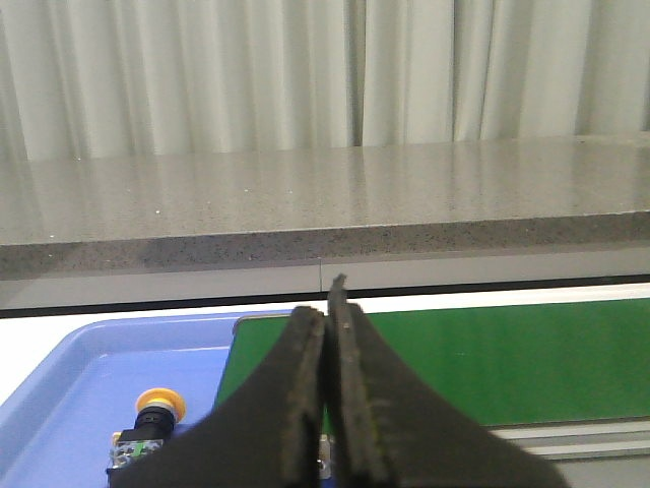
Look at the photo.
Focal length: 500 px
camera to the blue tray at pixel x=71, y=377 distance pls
It's 48.2 cm away.
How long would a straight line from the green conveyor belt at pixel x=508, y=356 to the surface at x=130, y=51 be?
I'd say 98.1 cm.
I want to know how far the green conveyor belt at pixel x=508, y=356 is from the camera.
Depth: 37.6 cm.
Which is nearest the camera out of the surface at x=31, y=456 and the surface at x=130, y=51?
The surface at x=31, y=456 sits closer.
